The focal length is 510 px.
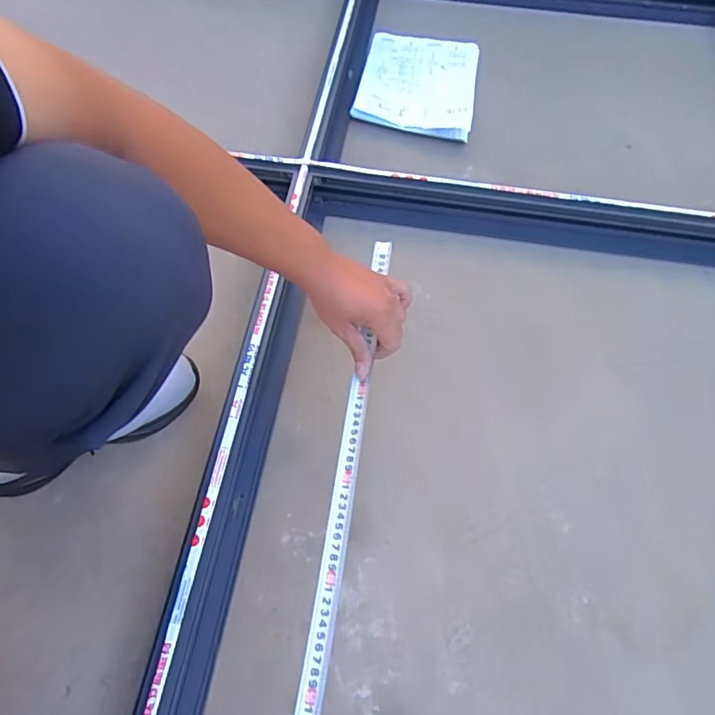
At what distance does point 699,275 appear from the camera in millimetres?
768

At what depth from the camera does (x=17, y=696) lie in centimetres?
54.4

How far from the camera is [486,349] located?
0.718 meters

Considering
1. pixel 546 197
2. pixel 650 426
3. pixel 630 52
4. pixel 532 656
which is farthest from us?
pixel 630 52

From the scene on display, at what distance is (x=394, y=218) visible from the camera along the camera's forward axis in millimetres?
833

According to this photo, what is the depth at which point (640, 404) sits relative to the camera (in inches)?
27.12

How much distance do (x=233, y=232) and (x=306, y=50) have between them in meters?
0.805

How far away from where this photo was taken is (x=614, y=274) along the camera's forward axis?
759mm

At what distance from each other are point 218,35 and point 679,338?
112.1 cm

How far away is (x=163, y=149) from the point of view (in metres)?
0.406

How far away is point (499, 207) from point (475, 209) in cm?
3.5

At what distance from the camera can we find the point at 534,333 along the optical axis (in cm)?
72.7

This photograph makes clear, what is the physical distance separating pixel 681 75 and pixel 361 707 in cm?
109.3

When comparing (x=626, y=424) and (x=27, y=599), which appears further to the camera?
(x=626, y=424)

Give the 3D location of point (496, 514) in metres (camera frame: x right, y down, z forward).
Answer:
(0.173, 0.195, 0.633)

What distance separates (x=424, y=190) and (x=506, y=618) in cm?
59.3

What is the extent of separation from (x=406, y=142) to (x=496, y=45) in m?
0.335

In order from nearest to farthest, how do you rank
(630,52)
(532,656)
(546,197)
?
(532,656) → (546,197) → (630,52)

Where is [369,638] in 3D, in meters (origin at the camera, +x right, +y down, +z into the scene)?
(0.013, 0.315, 0.571)

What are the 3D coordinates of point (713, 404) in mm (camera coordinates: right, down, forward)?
(483, 64, 690)

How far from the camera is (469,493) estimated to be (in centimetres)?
64.6

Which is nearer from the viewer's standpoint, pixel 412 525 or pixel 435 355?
pixel 412 525
